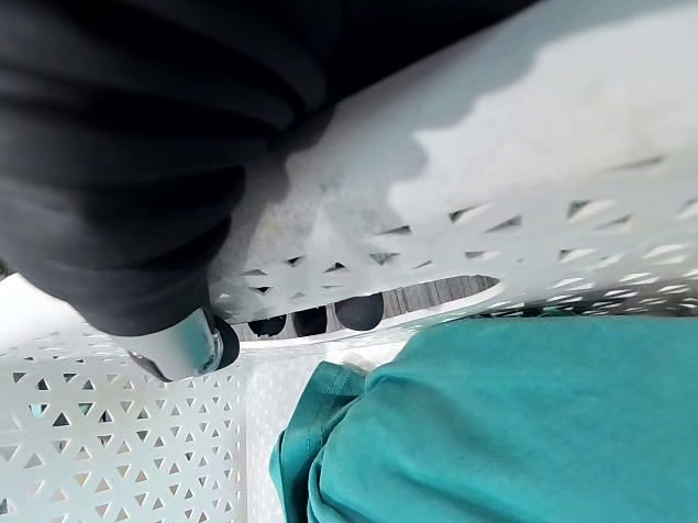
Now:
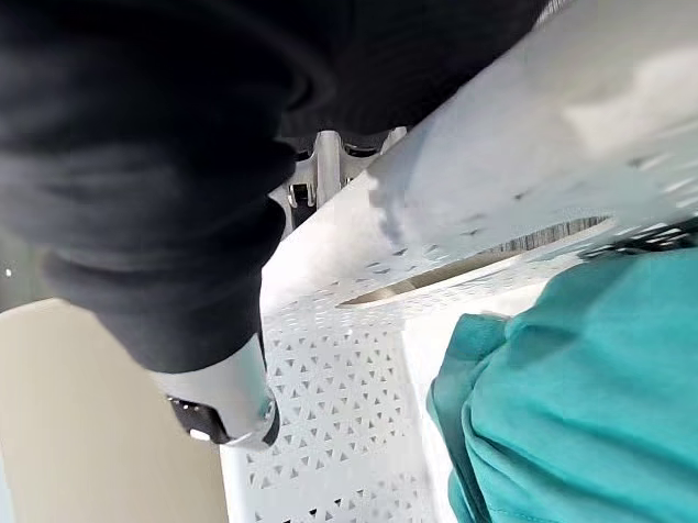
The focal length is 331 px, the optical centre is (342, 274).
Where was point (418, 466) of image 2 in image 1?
out of view
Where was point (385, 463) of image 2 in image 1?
out of view
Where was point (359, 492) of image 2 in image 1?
out of view
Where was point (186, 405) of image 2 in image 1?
on the gripper
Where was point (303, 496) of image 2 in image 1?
out of view
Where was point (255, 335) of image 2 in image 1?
on the gripper
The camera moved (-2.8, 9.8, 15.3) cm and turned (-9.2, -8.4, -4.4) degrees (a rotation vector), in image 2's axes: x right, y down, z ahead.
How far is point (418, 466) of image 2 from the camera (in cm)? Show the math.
Match in image 1: out of view, so can't triangulate
Depth by eye ≈ 28.0 cm
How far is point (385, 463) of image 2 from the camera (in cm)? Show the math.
Match in image 1: out of view, so can't triangulate
Depth by eye ≈ 25.9 cm
